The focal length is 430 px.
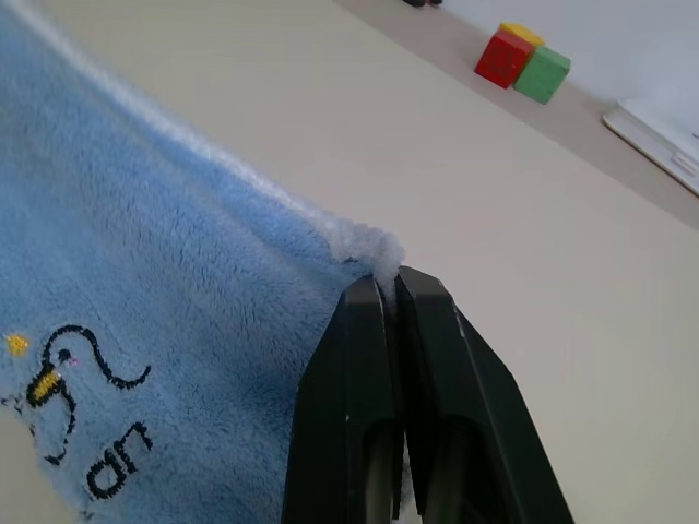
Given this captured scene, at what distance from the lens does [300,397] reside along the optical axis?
0.208ft

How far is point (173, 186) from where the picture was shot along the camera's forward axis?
119mm

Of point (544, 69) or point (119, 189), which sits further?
point (544, 69)

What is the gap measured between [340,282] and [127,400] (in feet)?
0.195

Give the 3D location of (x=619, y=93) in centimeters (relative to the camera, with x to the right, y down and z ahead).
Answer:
(32.1, -19.6, 50.2)

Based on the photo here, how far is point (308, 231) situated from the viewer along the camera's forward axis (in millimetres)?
105

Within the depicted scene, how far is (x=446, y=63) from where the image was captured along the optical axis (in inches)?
16.94

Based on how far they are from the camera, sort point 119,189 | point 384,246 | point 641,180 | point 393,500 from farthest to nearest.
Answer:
point 641,180 → point 119,189 → point 384,246 → point 393,500

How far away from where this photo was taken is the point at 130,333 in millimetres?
111

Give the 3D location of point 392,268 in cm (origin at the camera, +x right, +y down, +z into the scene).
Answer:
(1.0, 0.1, 8.8)

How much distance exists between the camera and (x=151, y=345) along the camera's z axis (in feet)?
0.355

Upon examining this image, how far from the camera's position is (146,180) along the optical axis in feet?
0.394

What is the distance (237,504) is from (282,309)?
0.135 feet

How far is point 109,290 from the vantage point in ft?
0.382

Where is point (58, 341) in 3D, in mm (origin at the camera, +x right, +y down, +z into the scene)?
(-76, 21, 114)

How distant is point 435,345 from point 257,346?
47mm

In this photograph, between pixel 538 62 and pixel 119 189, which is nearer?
pixel 119 189

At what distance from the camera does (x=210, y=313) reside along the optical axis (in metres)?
0.105

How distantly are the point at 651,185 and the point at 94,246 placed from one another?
450 mm

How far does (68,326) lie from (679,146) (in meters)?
0.512

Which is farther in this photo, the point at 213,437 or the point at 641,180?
the point at 641,180

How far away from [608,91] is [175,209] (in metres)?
0.562

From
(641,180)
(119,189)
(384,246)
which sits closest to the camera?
(384,246)
